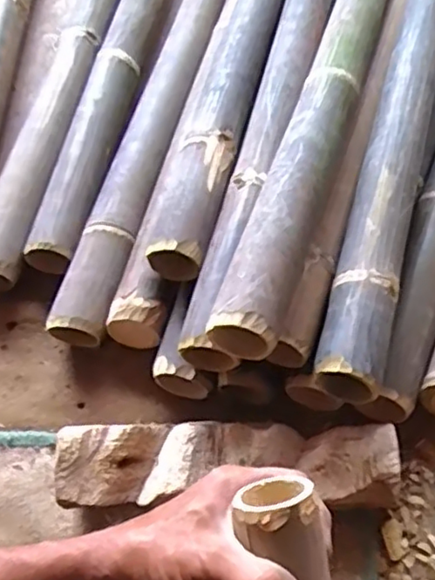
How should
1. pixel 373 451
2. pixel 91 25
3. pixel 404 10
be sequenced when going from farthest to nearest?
pixel 91 25, pixel 404 10, pixel 373 451

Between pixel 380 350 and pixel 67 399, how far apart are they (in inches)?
12.81

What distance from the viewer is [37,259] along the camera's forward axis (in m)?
0.712

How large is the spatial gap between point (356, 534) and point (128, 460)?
0.216m

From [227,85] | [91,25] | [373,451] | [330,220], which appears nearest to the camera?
[373,451]

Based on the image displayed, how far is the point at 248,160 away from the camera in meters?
0.666

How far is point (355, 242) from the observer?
0.583m

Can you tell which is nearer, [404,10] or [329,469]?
[329,469]

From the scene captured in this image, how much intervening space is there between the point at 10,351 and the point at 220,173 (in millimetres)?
299

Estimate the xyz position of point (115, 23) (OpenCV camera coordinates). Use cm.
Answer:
(-14.5, -37.8, 89.1)

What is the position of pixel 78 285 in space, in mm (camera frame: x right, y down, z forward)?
(-145, -5, 663)

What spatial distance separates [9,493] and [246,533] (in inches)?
12.72

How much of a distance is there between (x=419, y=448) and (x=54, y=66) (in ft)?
2.217

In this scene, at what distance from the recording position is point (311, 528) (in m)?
0.372

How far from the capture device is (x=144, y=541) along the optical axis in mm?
379

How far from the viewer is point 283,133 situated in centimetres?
64.8

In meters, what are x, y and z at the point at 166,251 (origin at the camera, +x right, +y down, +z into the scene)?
(-0.048, -0.037, 0.606)

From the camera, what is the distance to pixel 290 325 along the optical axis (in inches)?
21.82

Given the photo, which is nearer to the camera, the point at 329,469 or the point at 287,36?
the point at 329,469

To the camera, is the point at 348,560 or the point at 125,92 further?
the point at 125,92

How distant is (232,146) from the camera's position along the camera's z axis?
682 mm

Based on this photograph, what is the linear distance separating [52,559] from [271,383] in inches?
11.12

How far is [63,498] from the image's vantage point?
1.833 ft
